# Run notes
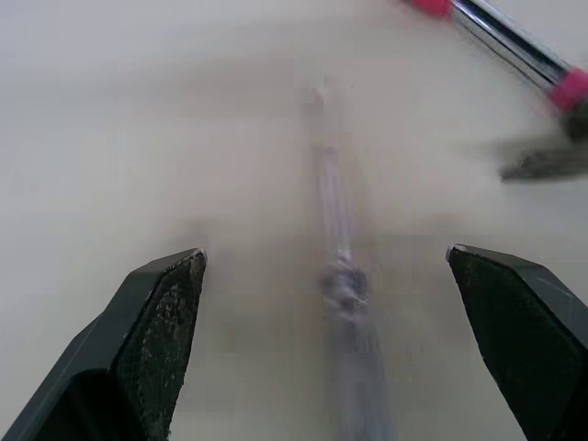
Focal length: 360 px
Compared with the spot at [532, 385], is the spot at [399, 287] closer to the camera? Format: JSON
{"estimate": false}
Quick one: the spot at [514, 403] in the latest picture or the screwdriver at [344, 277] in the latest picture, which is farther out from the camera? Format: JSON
{"estimate": "screwdriver at [344, 277] in the latest picture"}
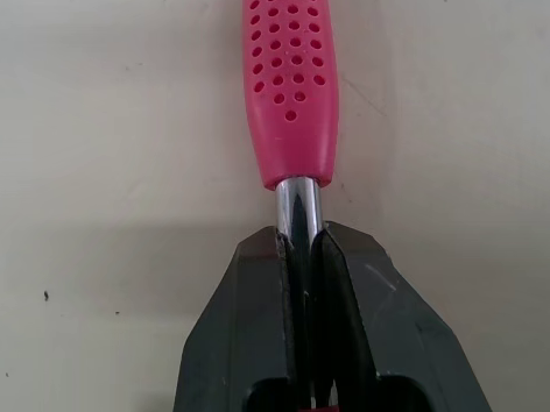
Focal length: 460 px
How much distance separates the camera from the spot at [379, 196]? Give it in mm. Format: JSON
{"estimate_mm": 105}
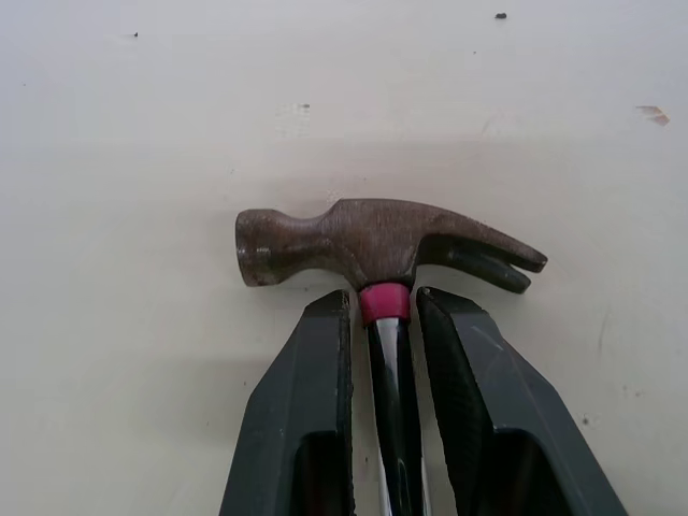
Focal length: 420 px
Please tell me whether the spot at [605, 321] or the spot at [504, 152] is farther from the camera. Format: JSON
{"estimate": "spot at [504, 152]"}
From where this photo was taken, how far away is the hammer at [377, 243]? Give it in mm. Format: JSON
{"estimate_mm": 98}
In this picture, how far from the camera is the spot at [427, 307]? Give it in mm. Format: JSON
{"estimate_mm": 90}
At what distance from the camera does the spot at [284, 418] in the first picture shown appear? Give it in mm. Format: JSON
{"estimate_mm": 89}
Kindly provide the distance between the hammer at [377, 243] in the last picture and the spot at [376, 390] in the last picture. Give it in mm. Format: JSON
{"estimate_mm": 33}
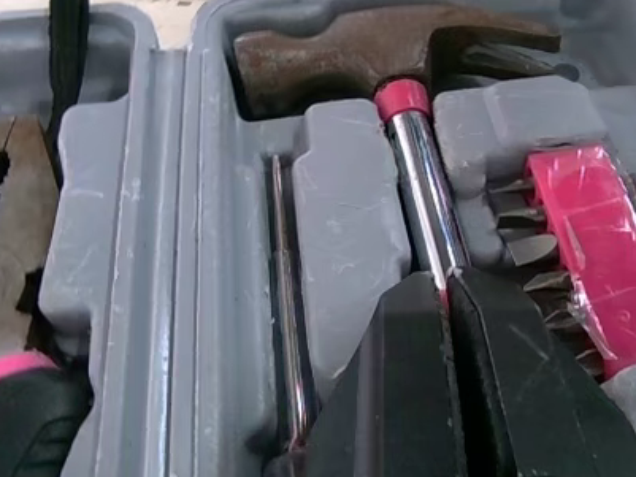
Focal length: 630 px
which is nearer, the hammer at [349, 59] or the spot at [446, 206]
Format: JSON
{"estimate": "spot at [446, 206]"}
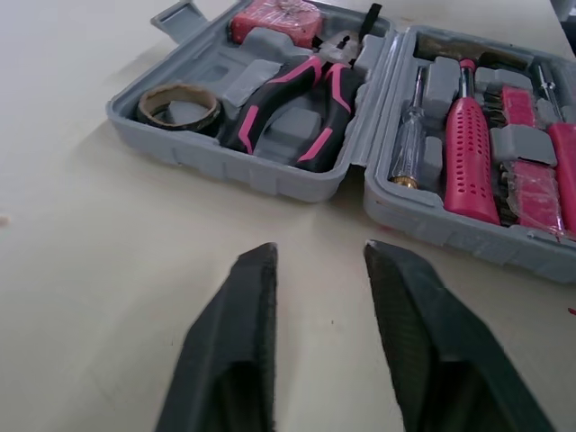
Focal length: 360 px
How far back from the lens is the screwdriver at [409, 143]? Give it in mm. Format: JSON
{"estimate_mm": 176}
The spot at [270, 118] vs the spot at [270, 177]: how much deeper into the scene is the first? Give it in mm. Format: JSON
{"estimate_mm": 36}
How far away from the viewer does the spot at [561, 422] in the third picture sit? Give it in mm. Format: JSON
{"estimate_mm": 61}
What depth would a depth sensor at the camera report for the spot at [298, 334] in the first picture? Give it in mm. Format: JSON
{"estimate_mm": 97}
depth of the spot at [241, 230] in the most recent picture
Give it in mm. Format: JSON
{"estimate_mm": 146}
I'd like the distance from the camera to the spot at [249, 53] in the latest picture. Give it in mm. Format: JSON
{"estimate_mm": 237}
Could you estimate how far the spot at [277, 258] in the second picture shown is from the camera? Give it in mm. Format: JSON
{"estimate_mm": 79}
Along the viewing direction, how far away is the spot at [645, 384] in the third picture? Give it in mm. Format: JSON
{"estimate_mm": 97}
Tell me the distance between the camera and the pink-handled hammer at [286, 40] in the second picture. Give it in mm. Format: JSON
{"estimate_mm": 102}
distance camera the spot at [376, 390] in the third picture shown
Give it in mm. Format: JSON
{"estimate_mm": 88}
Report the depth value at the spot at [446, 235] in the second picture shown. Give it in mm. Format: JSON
{"estimate_mm": 102}
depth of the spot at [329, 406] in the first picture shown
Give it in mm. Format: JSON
{"estimate_mm": 91}
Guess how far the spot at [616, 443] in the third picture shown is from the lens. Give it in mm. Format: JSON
{"estimate_mm": 90}
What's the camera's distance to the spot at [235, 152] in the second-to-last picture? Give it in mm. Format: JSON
{"estimate_mm": 132}
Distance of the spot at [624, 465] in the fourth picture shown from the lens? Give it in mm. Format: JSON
{"estimate_mm": 59}
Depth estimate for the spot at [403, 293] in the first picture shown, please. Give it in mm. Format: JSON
{"estimate_mm": 100}
